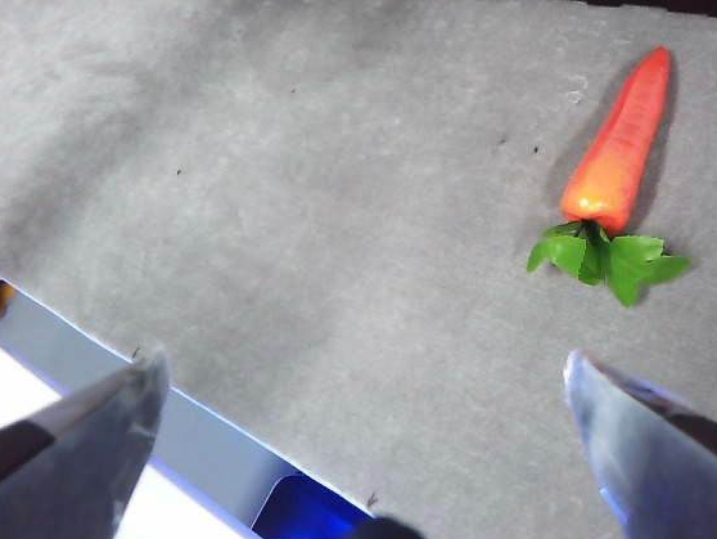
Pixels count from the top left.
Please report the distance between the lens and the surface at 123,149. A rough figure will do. 54 cm.
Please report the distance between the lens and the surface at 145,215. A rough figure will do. 50 cm.
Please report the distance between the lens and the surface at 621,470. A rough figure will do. 11 cm.
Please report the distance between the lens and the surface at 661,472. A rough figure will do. 10 cm.
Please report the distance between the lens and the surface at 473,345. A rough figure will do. 36 cm.
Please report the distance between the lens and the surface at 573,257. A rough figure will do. 31 cm.
